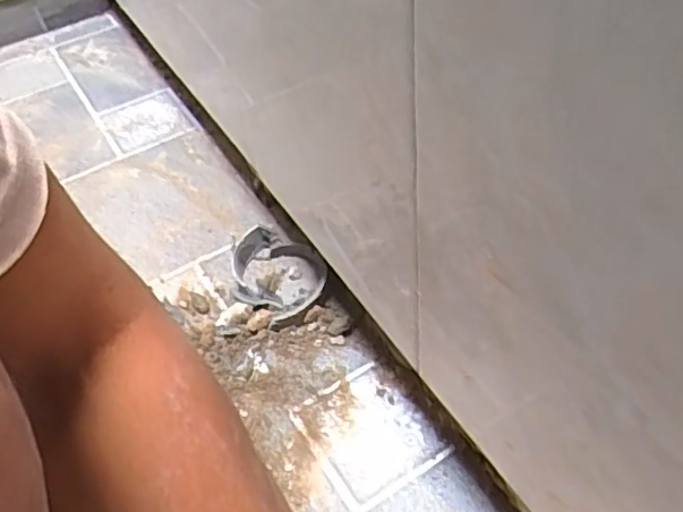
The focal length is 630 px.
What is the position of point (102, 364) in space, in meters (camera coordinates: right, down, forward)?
(-0.091, 0.041, 0.245)

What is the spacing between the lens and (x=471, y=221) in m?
0.264

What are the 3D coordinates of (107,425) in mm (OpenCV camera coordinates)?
(-92, 66, 251)

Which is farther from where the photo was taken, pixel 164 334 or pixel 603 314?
pixel 164 334

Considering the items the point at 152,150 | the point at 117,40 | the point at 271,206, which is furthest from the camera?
the point at 117,40

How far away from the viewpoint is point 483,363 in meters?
0.327

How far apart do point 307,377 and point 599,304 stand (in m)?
0.353

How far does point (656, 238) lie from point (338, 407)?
1.235 ft

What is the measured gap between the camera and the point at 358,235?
628 millimetres

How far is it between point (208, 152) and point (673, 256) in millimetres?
636

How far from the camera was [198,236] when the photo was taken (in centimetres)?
66.1

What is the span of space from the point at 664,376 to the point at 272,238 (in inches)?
18.42

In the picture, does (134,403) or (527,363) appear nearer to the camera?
(134,403)

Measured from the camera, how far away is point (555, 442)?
29.2cm

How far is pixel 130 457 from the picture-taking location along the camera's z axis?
0.825ft

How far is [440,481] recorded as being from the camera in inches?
18.62

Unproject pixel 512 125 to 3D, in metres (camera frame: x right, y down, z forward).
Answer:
(0.058, -0.044, 0.211)

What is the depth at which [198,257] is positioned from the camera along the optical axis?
0.643 metres

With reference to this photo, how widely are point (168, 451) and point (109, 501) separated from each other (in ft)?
0.114

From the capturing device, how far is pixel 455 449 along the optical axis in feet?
1.592

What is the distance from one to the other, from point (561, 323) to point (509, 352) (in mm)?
54

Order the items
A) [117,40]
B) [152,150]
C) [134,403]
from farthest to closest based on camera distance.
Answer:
[117,40] → [152,150] → [134,403]

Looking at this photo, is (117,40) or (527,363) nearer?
(527,363)
